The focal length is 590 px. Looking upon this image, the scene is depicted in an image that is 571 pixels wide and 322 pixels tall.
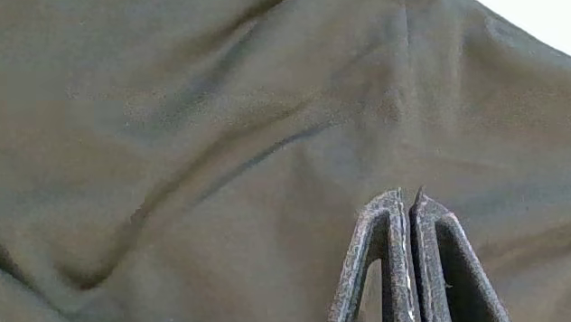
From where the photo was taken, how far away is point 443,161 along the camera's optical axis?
22.7cm

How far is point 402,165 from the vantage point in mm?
221

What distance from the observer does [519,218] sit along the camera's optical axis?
0.738 ft

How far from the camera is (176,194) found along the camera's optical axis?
0.22 metres

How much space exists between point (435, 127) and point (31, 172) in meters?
0.15

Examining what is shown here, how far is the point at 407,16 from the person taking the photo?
23.7cm

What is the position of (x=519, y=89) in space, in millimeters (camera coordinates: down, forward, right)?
(-30, 237, 96)

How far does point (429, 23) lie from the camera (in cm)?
23.7

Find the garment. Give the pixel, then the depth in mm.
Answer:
(137, 170), 215 mm

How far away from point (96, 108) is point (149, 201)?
0.04m

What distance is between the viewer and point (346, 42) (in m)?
0.23

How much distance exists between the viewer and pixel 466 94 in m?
0.23

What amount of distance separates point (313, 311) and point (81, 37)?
0.428 ft

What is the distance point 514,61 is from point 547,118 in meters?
0.03

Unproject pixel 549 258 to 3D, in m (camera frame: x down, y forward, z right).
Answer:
(0.040, 0.230, 0.109)
